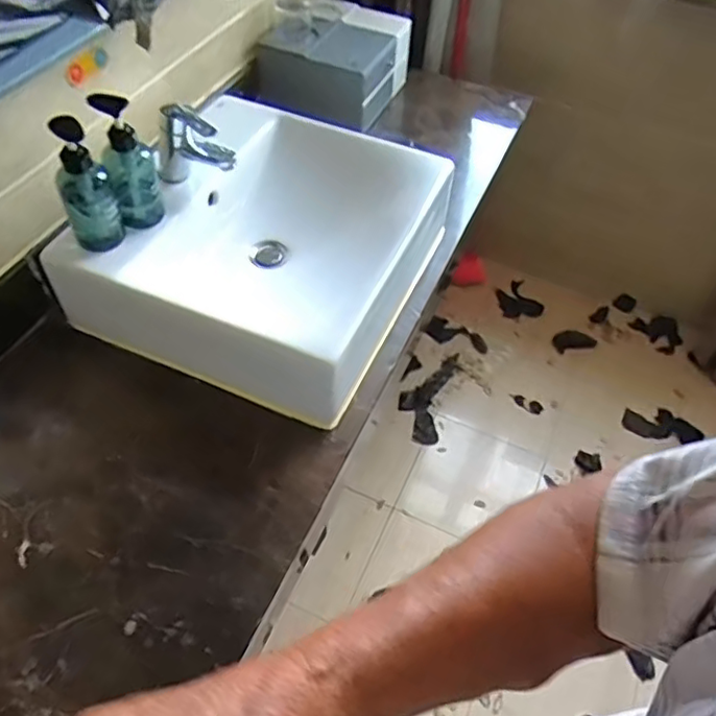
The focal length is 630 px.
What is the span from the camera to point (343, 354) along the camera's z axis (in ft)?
3.420

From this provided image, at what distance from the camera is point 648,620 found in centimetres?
31.9

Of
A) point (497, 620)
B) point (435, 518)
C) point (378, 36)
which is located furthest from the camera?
point (435, 518)

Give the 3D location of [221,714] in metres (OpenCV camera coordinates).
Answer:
(-0.053, 0.138, 0.246)

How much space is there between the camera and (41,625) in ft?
2.275

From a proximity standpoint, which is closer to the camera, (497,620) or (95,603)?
(497,620)

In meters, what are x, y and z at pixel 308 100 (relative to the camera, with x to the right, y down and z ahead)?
(-0.098, -0.510, 1.255)

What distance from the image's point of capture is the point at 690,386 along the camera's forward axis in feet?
5.790

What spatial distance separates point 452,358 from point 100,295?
1.100 metres

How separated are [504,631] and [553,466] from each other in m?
1.354

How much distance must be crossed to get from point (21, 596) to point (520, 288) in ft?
5.056

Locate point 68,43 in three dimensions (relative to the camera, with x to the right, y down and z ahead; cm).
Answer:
(-38.2, -41.5, 83.5)

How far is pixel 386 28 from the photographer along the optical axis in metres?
1.252

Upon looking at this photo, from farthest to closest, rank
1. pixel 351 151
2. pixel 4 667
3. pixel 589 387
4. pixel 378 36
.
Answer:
pixel 589 387 > pixel 378 36 > pixel 351 151 > pixel 4 667

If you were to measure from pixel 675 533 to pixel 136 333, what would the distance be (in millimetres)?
746

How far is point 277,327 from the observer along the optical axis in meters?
1.029

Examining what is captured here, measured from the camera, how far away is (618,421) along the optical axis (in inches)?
65.95

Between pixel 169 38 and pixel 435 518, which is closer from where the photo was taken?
pixel 169 38

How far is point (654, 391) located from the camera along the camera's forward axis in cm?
174.0

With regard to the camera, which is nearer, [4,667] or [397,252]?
[4,667]

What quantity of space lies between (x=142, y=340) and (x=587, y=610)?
0.719 m

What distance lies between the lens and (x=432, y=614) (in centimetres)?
31.1

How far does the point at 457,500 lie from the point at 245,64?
1.065 m
